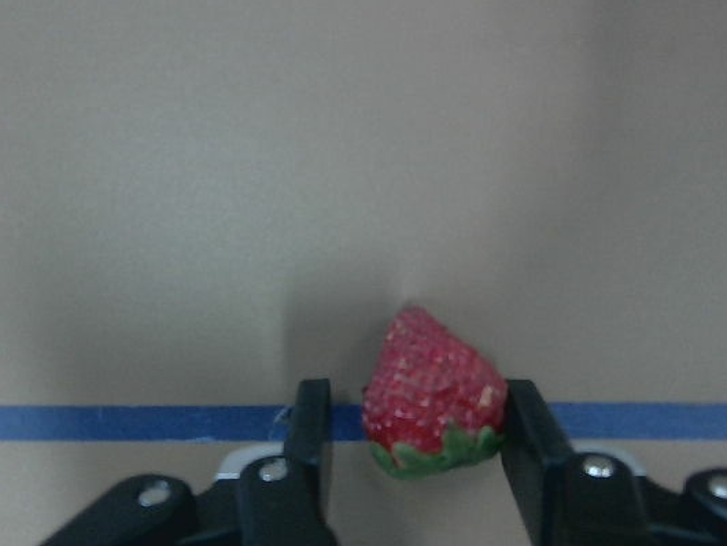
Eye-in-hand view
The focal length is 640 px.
From where the picture was taken, the spot at 515,34 is about 13.6cm away.
distance from the spot at 36,248 to the spot at 122,528 is roughly 8.1cm
In camera coordinates, the spot at 7,213 has a depth of 15.1cm.
Comparing the spot at 36,248 and the spot at 524,476, the smaller distance from the camera belongs to the spot at 524,476.
Looking at the spot at 122,528 and the spot at 148,277, the one further back is the spot at 148,277.
From where the picture was taken, the spot at 73,471 is about 16.6cm away.
The vector from the spot at 7,213 to the spot at 73,471 has a length of 6.7cm.
